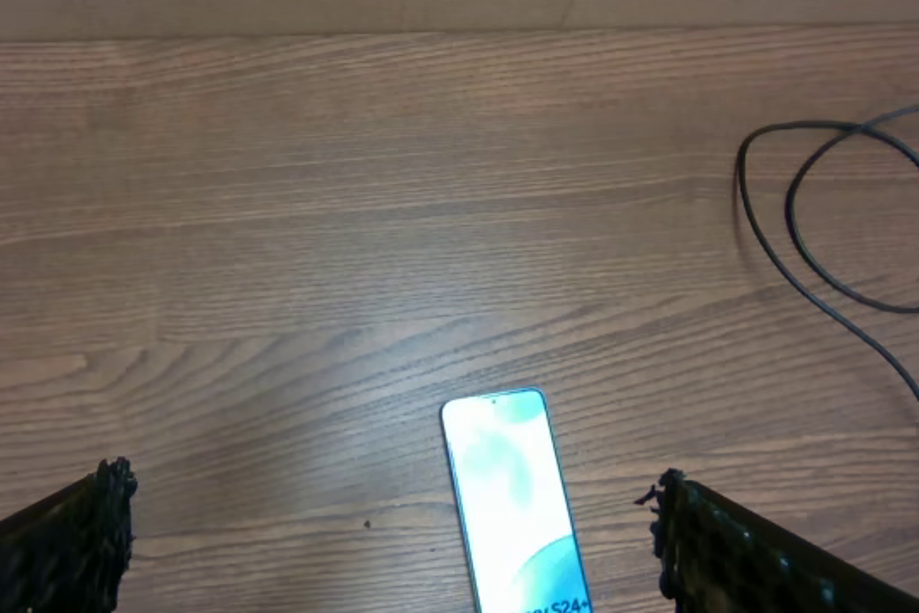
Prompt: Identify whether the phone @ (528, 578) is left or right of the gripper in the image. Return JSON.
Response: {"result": "right"}

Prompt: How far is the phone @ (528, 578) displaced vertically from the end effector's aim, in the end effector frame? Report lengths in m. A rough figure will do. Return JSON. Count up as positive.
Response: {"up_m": -0.25}

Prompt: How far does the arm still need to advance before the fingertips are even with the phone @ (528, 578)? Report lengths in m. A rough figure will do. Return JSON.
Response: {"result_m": 0.18}

